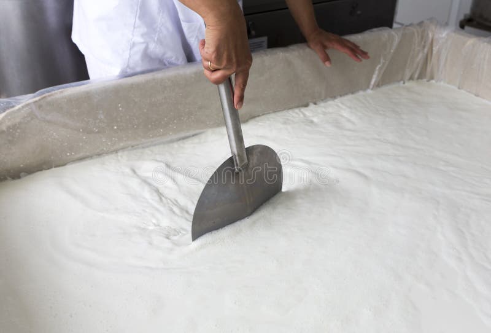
**Question:** Need depth of the metal scoop at pixel (236, 177) from the camera.
(A) 465 cm
(B) 60 cm
(C) 118 cm
(D) 235 cm
**Answer:** (C)

